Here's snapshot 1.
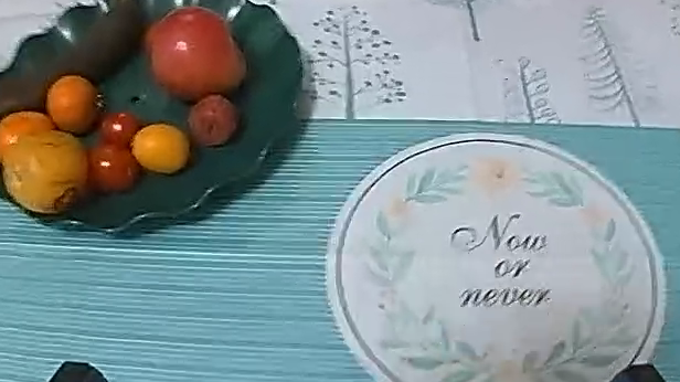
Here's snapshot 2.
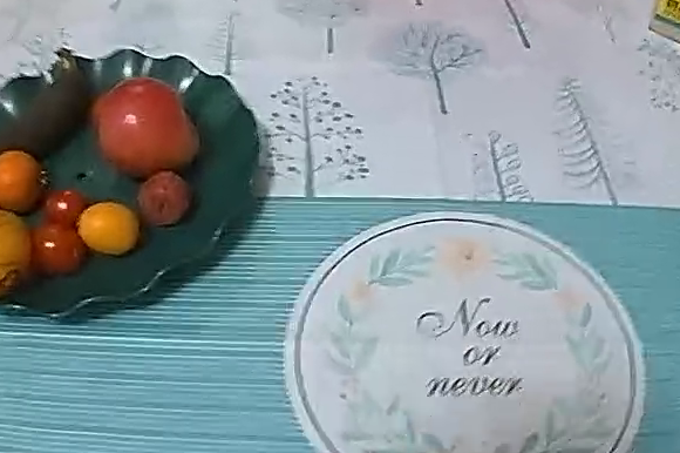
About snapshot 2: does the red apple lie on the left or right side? left
